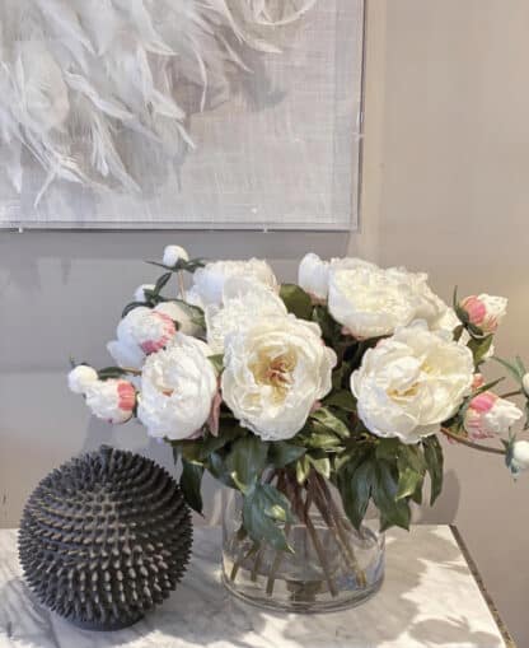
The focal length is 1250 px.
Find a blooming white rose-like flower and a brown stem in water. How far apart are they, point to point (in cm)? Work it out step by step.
Blooming white rose-like flower: at (276, 374), depth ≈ 135.7 cm
Brown stem in water: at (313, 534), depth ≈ 152.3 cm
Offset in the image plane ≈ 20.6 cm
Depth offset = 152.3 - 135.7 = 16.6 cm
Total distance = √(offset in the image plane² + depth offset²) = √(20.6² + 16.6²) = 26.5 cm
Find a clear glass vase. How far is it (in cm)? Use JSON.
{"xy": [312, 559], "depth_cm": 153.6}
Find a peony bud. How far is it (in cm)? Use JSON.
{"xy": [490, 415], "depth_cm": 140.6}
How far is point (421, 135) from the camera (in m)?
1.715
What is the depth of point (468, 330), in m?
1.503
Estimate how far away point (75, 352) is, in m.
1.754
